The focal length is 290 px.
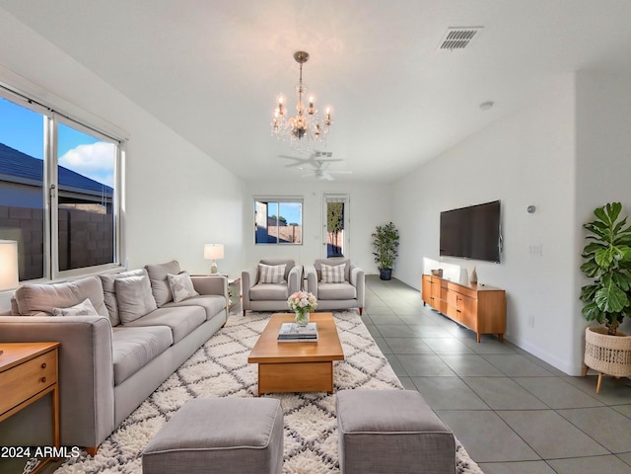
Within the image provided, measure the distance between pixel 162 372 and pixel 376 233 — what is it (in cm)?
739

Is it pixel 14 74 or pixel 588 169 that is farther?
pixel 588 169

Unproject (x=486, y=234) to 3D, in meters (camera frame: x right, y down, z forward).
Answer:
(2.40, -0.03, 4.08)

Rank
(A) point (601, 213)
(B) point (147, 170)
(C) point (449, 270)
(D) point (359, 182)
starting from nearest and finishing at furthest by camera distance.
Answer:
(A) point (601, 213), (B) point (147, 170), (C) point (449, 270), (D) point (359, 182)

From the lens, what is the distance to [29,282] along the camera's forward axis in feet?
7.84

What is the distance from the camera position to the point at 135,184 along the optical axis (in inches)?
142

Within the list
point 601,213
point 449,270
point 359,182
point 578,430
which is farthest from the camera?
point 359,182

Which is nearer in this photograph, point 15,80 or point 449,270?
point 15,80

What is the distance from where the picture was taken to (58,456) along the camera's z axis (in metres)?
1.74

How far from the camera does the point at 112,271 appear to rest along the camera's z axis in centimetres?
325

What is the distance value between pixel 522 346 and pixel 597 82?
2.87m

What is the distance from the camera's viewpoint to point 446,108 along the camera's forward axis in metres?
3.66

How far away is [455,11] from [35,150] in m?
3.55

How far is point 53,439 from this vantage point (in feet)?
5.73

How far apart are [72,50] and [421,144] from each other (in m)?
4.78

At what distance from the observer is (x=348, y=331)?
155 inches

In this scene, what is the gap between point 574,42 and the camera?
238 cm

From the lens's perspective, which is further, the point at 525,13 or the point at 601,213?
the point at 601,213

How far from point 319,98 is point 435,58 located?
1287mm

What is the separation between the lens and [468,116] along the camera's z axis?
3.88 metres

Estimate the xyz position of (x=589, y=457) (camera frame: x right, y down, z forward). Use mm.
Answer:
(1667, 1342, 1772)

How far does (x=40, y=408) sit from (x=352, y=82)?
11.8ft

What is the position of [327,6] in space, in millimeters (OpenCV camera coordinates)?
(86, -1610, 2035)
